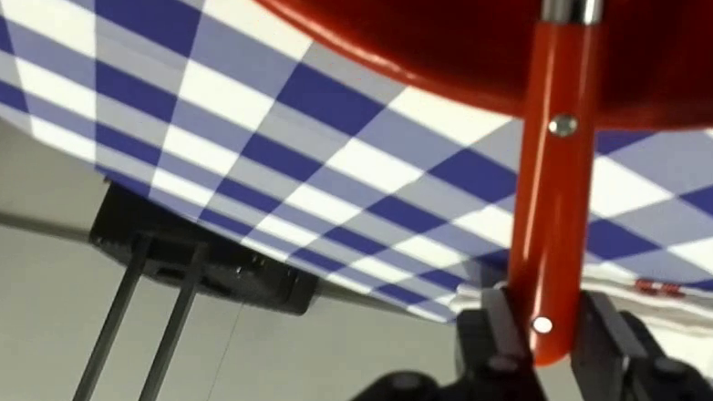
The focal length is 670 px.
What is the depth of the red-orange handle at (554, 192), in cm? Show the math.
True size ≈ 1.6 cm
Endpoints: (517, 189), (588, 196)
Size in the image = √((588 − 517)² + (196 − 189)²) = 71 px
Depth = focal length × true size ÷ size in the image = 670 × 1.6 ÷ 71 = 15.1 cm
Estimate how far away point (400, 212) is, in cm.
39.0
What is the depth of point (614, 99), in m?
0.162
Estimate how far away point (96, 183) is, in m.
1.721
